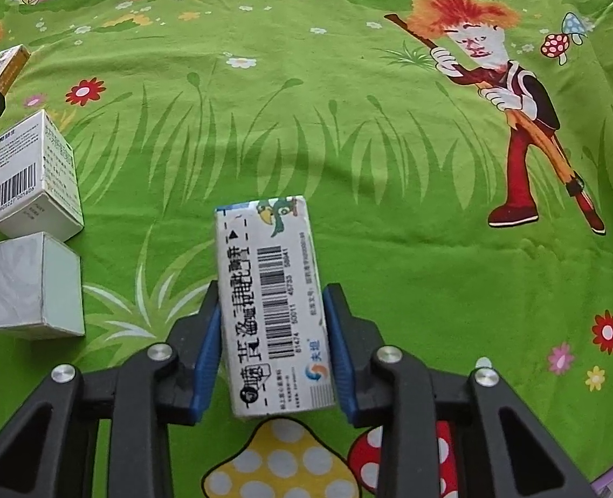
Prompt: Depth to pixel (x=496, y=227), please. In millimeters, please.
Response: 163 millimetres.

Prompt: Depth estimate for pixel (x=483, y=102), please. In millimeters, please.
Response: 202 millimetres.

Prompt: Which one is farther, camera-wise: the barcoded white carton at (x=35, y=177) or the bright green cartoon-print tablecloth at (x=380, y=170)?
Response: The bright green cartoon-print tablecloth.

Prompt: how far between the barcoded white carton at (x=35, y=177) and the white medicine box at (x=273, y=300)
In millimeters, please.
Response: 126 millimetres.

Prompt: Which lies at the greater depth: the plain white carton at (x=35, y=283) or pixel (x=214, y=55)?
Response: Pixel (x=214, y=55).

